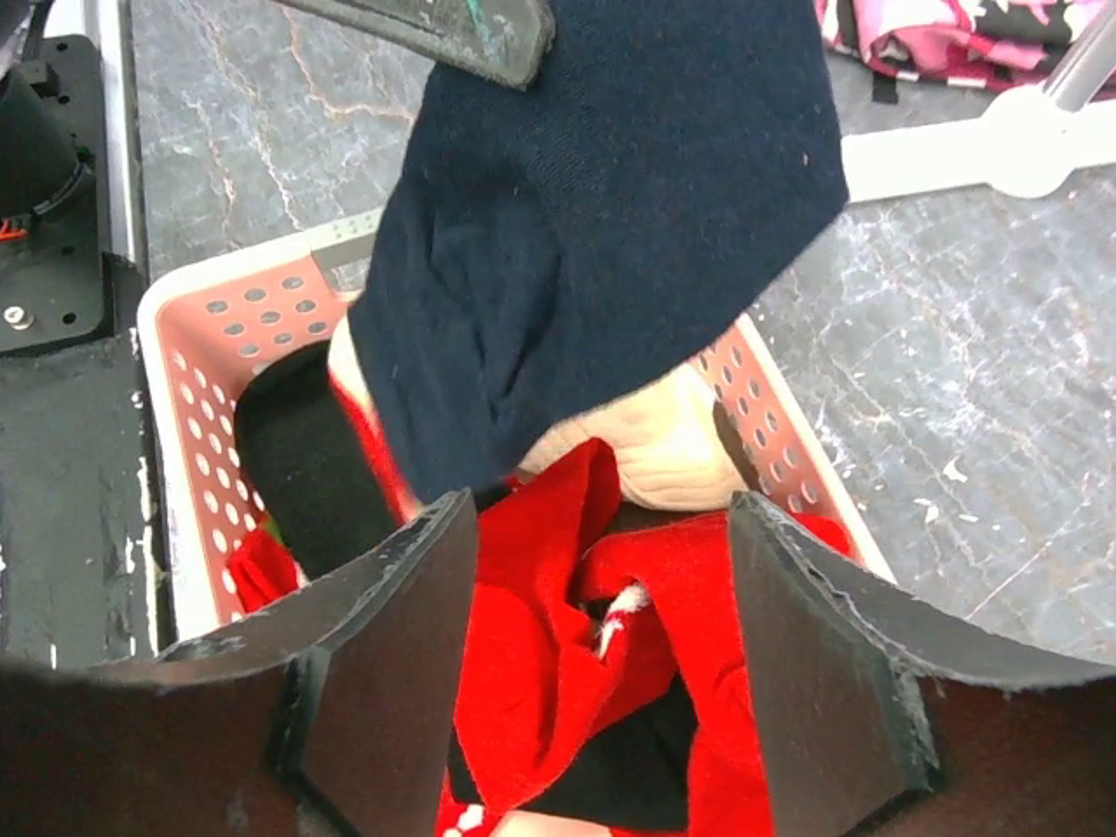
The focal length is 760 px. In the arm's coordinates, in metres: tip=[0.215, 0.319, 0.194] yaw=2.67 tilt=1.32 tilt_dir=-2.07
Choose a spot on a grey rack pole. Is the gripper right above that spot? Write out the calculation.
Grey rack pole: pixel (1094, 61)
Going straight down, the gripper lands at: (577, 612)
Offset right in the picture ≈ 0.248 m
Offset up in the picture ≈ 0.266 m
Picture right, in the arm's axes = (cos(yaw), sin(yaw)) = (cos(2.67), sin(2.67)) = (-0.891, 0.454)
Picture up, in the arm's axes = (-sin(yaw), cos(yaw)) = (-0.454, -0.891)
Move = offset right × picture right + offset up × picture up = 0.248 × (-0.891, 0.454) + 0.266 × (-0.454, -0.891) = (-0.342, -0.124) m
Goal = tip + move = (0.215, 0.319) + (-0.342, -0.124) = (-0.127, 0.195) m
Length of the move = √((-0.342)² + (-0.124)²) = 0.364 m
Lined up (within 0.02 m)? 0.364 ≥ 0.02, so no
